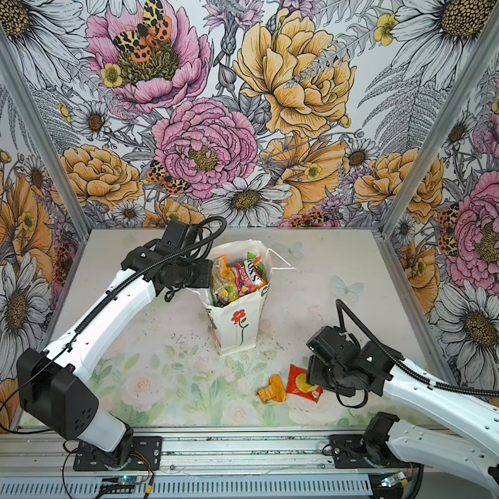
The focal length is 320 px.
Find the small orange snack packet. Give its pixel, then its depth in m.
(276, 391), 0.837 m
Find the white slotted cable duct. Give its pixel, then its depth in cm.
(351, 485), 72.3 cm
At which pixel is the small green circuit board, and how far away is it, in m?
(388, 481), 0.729 m
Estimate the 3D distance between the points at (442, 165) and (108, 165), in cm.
105.8
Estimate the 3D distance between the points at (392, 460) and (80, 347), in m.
0.659
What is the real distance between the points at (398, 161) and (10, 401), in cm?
119.2
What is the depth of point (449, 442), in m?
0.554
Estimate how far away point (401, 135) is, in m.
0.986
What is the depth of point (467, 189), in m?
0.874
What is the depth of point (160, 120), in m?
0.933
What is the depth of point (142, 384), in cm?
85.7
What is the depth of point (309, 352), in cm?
92.4
